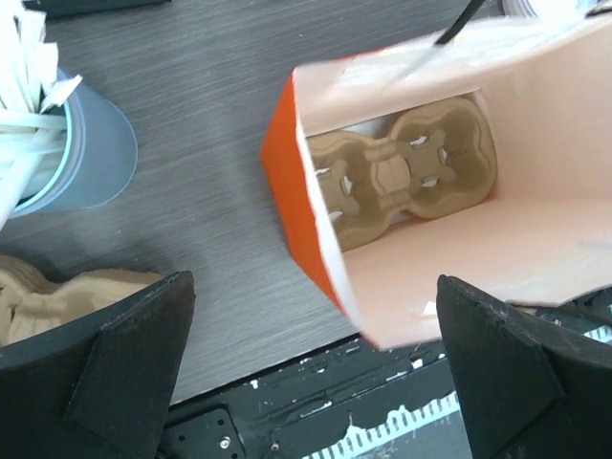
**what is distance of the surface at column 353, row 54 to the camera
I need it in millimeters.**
412 mm

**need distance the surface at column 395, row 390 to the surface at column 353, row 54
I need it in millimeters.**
359 mm

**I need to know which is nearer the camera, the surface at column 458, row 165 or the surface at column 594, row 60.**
the surface at column 594, row 60

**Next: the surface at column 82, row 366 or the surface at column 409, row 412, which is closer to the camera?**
the surface at column 82, row 366

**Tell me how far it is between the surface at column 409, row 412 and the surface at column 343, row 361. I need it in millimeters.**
100 mm

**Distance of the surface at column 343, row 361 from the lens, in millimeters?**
440 mm

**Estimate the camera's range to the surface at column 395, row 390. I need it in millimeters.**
450 mm

